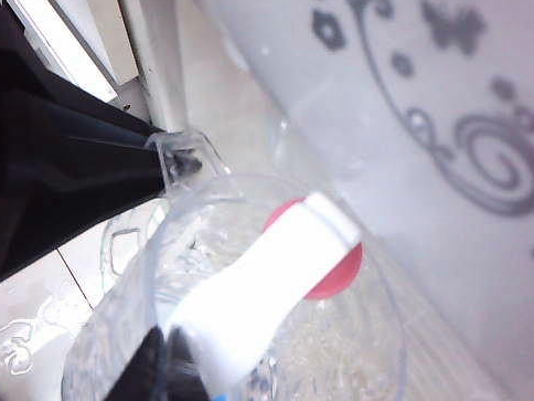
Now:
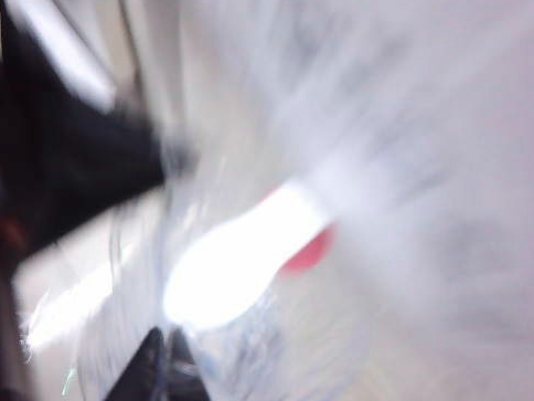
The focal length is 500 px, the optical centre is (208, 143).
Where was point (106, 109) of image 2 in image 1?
moved
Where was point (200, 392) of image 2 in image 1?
on the gripper
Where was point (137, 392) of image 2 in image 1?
on the gripper
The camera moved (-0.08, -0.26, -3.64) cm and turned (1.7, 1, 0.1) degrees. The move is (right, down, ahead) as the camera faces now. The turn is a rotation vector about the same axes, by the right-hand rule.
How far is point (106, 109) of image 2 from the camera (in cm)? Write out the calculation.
Match in image 1: it moved, so can't triangulate
Depth by eye ≈ 19.4 cm
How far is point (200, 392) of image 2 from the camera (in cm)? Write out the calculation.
Match in image 1: it moves with the camera, so can't triangulate
Depth by eye ≈ 7.8 cm
